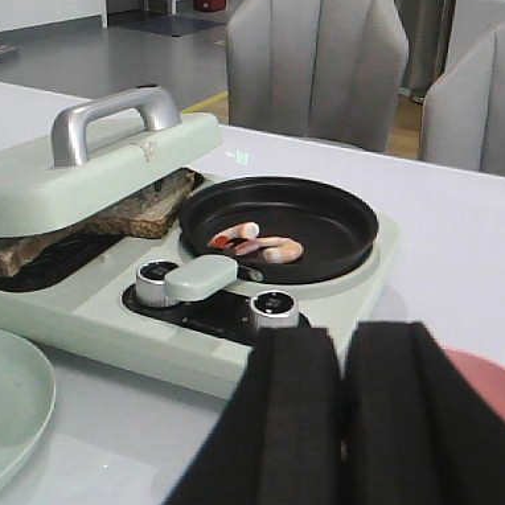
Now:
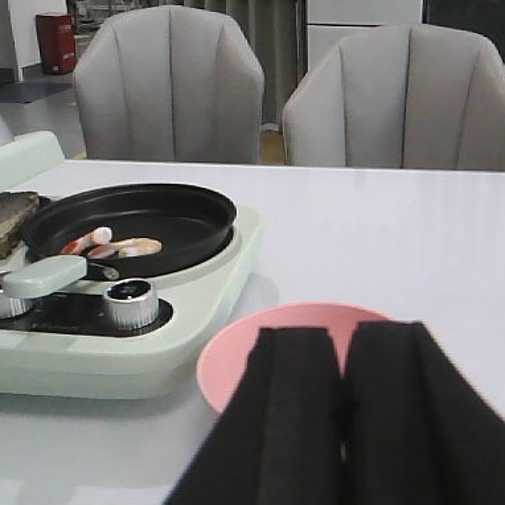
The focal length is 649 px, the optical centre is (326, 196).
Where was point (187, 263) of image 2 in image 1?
[327, 275]
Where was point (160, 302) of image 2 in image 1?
[300, 316]
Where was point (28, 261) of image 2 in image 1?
[182, 245]
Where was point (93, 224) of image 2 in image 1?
[241, 211]
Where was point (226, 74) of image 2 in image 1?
[371, 44]
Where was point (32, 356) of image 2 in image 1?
[180, 352]
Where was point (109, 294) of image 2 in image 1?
[255, 304]
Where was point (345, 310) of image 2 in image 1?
[481, 360]
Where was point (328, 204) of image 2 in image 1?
[464, 214]
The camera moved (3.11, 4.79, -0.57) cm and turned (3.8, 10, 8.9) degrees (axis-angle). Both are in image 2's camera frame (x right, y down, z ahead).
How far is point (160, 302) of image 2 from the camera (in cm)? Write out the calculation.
Same point in image 1: (300, 316)
Lens distortion: small
Without the rotation = (300, 316) rotated by (-3.8, -10, -8.9) degrees = (207, 376)
Disparity in y = 376 − 302 = 74 px
Pixels from centre = 376 − 196 = 180 px
Depth = (focal length × move down − pixels from centre × move ahead) / disparity = (649 × 4.79 − 180 × (-0.57)) / 74 = (3108.71 − (-102.6)) / 74 = 3211.31 / 74 = 43.4 cm
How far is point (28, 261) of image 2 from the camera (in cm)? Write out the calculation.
Same point in image 1: (182, 245)
Lens distortion: small
Without the rotation = (182, 245) rotated by (-3.8, -10, -8.9) degrees = (69, 325)
Disparity in y = 325 − 261 = 64 px
Pixels from centre = 325 − 196 = 129 px
Depth = (focal length × move down − pixels from centre × move ahead) / disparity = (649 × 4.79 − 129 × (-0.57)) / 64 = (3108.71 − (-73.53)) / 64 = 3182.24 / 64 = 49.7 cm
